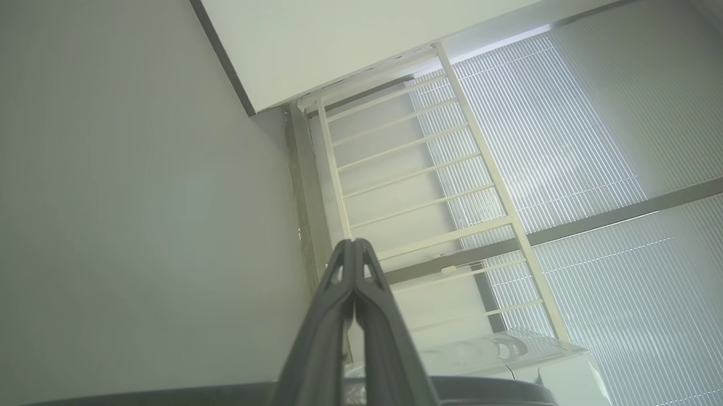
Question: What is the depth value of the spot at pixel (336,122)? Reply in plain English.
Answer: Measured from the camera, the spot at pixel (336,122) is 162.0 cm away.

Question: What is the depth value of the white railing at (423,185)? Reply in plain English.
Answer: Measured from the camera, the white railing at (423,185) is 138.4 cm away.

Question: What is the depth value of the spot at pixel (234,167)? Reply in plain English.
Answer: Measured from the camera, the spot at pixel (234,167) is 108.1 cm away.

